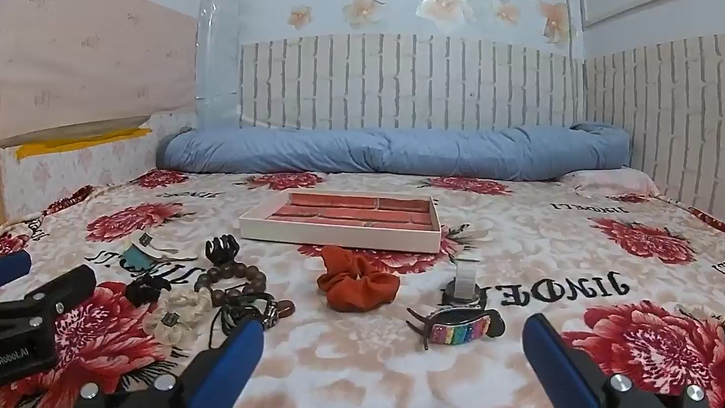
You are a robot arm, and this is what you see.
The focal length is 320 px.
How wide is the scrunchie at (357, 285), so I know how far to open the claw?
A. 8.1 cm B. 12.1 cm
A. 8.1 cm
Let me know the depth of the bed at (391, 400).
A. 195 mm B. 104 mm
A. 195 mm
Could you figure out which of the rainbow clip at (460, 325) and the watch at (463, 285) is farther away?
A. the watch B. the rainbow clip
A. the watch
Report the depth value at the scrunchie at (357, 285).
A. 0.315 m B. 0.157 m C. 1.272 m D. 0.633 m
A. 0.315 m
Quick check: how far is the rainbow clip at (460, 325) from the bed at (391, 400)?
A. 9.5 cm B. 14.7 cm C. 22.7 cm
A. 9.5 cm
